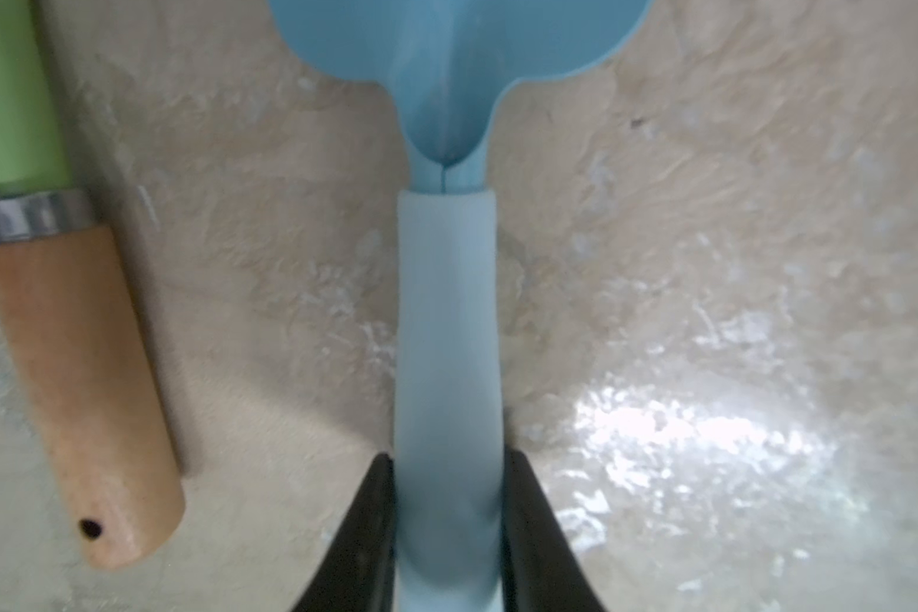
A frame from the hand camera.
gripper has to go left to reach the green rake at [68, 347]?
yes

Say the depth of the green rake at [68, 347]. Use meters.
0.085

